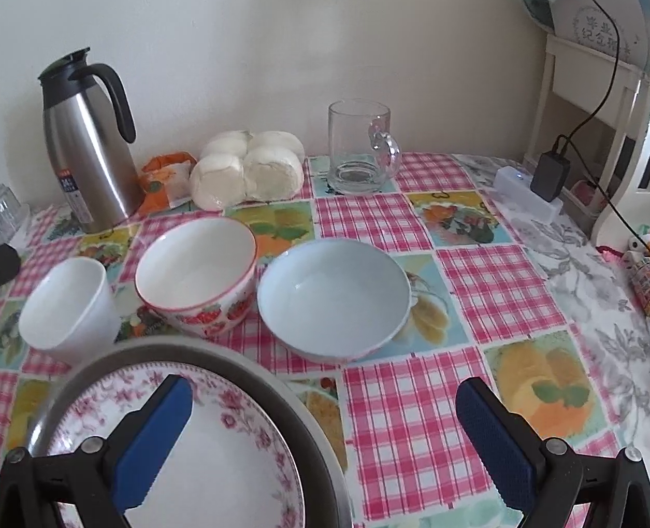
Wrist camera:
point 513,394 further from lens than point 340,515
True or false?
True.
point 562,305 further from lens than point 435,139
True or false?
False.
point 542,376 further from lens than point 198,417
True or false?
True.
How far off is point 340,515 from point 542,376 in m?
0.217
